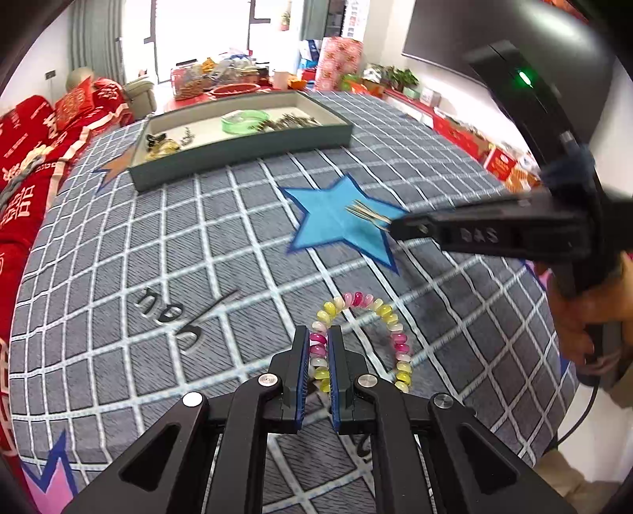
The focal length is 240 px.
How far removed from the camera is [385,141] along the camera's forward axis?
1.128 feet

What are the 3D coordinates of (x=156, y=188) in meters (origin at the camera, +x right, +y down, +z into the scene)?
(-0.186, -0.094, 0.222)

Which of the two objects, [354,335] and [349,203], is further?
[349,203]

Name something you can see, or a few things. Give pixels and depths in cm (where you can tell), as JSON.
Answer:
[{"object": "grey checked cloth", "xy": [119, 277], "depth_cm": 15.3}, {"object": "beaded bracelet", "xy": [368, 316]}]

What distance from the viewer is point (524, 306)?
0.183 meters

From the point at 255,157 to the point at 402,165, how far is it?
0.193 metres

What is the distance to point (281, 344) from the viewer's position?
0.473ft

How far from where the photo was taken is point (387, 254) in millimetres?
198

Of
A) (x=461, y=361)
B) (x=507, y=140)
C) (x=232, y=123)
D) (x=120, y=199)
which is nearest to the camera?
(x=461, y=361)

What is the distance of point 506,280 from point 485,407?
13.7cm

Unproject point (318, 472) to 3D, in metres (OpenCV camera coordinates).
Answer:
(0.000, 0.110, 0.100)

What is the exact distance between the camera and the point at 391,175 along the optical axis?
0.277 metres

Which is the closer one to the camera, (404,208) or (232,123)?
(404,208)

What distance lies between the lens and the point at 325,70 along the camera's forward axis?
1.913m

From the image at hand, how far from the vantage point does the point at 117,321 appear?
5.22 inches

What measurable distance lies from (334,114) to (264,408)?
38.0 centimetres

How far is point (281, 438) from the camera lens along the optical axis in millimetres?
110

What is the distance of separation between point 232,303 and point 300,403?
103 millimetres
